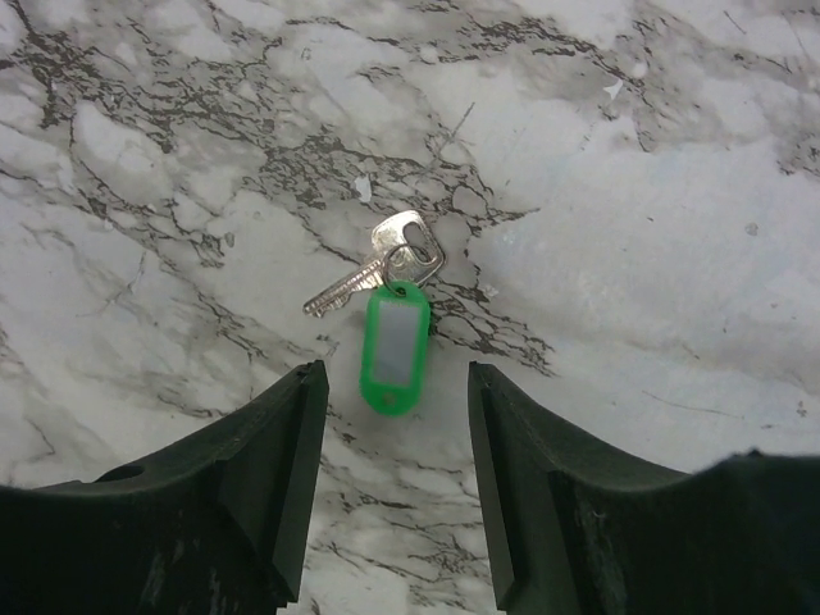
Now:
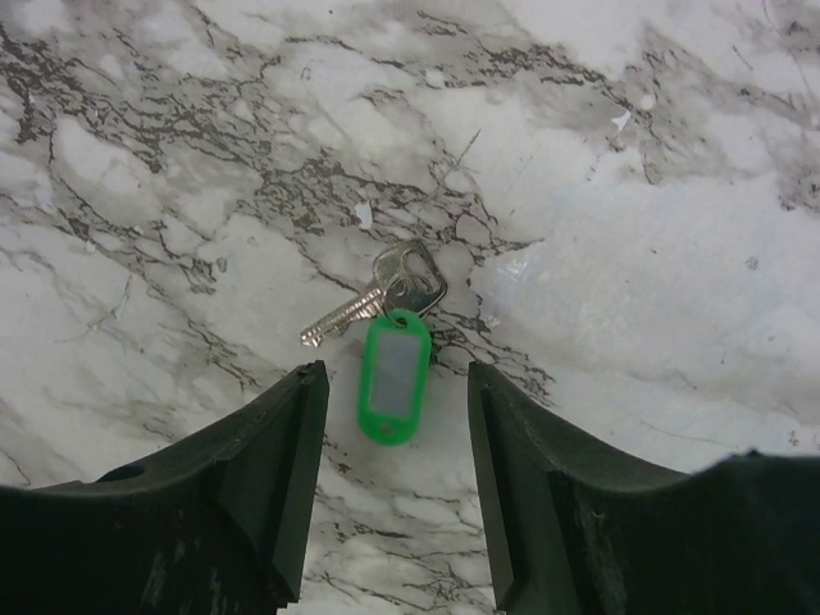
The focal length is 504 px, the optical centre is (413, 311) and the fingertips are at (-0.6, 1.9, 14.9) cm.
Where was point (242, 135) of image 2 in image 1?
[247, 114]
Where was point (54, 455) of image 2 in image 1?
[76, 425]
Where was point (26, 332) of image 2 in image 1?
[49, 307]
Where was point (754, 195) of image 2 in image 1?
[751, 160]
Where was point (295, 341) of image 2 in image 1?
[299, 312]
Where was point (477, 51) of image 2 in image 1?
[469, 26]
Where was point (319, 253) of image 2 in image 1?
[321, 226]
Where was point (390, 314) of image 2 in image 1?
[389, 285]
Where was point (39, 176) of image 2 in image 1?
[60, 158]
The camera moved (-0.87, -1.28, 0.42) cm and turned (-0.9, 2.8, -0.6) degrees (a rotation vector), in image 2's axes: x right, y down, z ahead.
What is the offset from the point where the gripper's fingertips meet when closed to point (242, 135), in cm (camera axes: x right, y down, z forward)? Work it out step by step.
Match in image 1: (247, 114)
Lens distortion: small
With the camera's turn undone = (247, 114) rotated by (0.9, -2.8, 0.6) degrees = (220, 99)
Parallax in y = 99 - 135 = -36 px
Pixels from centre = 99 - 311 = -212 px
Depth = (focal length * move down - pixels from centre * move ahead) / parallax = (504 * (-1.28) - (-212) * 0.42) / (-36) = (-645.12 - (-89.04)) / (-36) = -556.08 / (-36) = 15.4 cm
Right of the camera = (x - centre x) * depth / focal length = (242 - 413) * 15.4 / 504 = -5.2 cm
Down from the camera = (y - centre y) * depth / focal length = (135 - 311) * 15.4 / 504 = -5.4 cm
From the fingertips = (right, down, depth) - fingertips = (-5.2, -5.4, 15.4) - (-0.6, 1.9, 14.9) = (-4.6, -7.3, 0.5) cm
Would closing now pinch that exact spot? no
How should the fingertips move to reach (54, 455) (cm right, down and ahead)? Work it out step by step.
Match in image 1: (76, 425)
Lens distortion: small
With the camera's turn undone = (76, 425) rotated by (0.9, -2.8, 0.6) degrees = (39, 417)
Parallax in y = 417 - 455 = -38 px
Pixels from centre = 417 - 311 = 106 px
Depth = (focal length * move down - pixels from centre * move ahead) / parallax = (504 * (-1.28) - 106 * 0.42) / (-38) = (-645.12 - 44.52) / (-38) = -689.64 / (-38) = 18.1 cm
Right of the camera: about -13.1 cm
Down from the camera: about 5.3 cm
From the fingertips = (right, down, depth) - fingertips = (-13.1, 5.3, 18.1) - (-0.6, 1.9, 14.9) = (-12.5, 3.4, 3.2) cm
Would closing now pinch that exact spot? no
